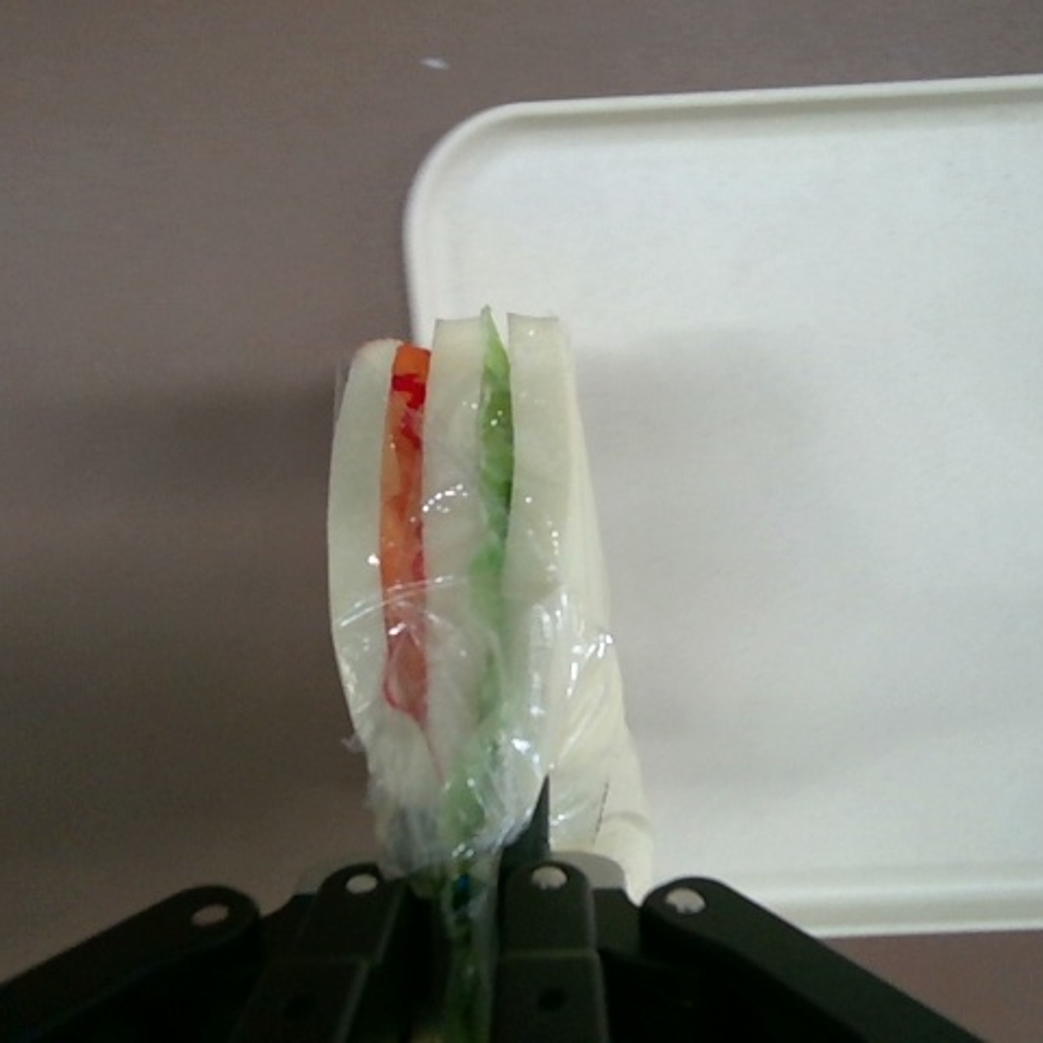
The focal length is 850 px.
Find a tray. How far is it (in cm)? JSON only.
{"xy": [933, 435], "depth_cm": 25.4}
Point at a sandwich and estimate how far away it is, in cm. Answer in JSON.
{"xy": [466, 566], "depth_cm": 12.6}
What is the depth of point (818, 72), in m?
0.229
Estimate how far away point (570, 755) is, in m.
0.137
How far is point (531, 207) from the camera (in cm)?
23.9
